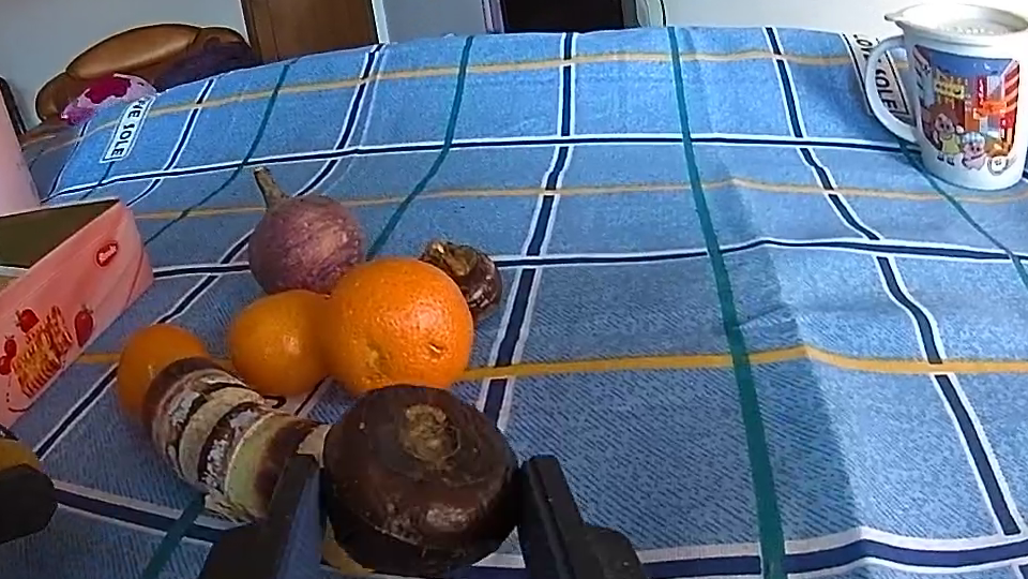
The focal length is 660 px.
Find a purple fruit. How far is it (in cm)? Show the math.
Pixel: (304, 245)
Opposite edges: (254, 230), (363, 238)
Apparent size = sqrt((363 - 254)**2 + (238 - 230)**2) = 109 px
Actual size ~ 4.5 cm
Depth = focal length * actual size / apparent size = 660 * 4.5 / 109 = 27.2 cm
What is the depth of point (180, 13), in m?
3.84
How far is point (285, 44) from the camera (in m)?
4.23
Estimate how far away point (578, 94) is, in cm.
42.3
